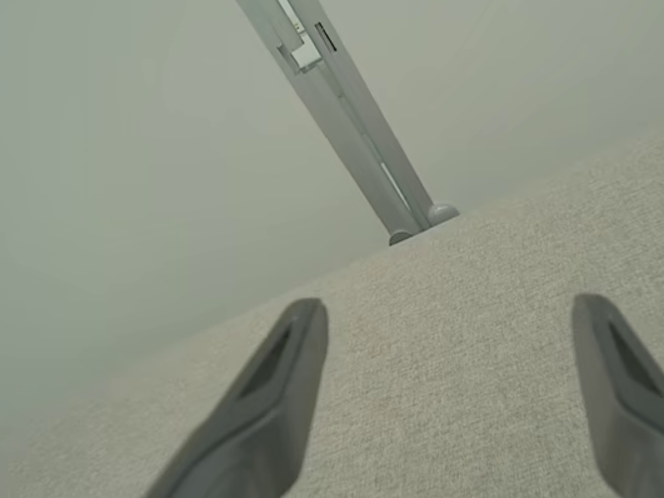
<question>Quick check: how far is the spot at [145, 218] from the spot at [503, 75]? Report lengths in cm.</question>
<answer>It comes to 46.3 centimetres.</answer>
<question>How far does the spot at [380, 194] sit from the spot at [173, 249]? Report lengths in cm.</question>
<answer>About 27.9 centimetres.</answer>
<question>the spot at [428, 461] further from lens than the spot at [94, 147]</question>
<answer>no</answer>
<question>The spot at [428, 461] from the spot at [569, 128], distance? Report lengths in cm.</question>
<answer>They're about 51.0 centimetres apart.</answer>
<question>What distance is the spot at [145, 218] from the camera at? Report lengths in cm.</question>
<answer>It's roughly 80.2 centimetres from the lens.</answer>
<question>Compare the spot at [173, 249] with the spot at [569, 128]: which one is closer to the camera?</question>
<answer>The spot at [569, 128] is nearer.</answer>
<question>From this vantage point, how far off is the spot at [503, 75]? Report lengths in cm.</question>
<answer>Approximately 64.8 centimetres.</answer>
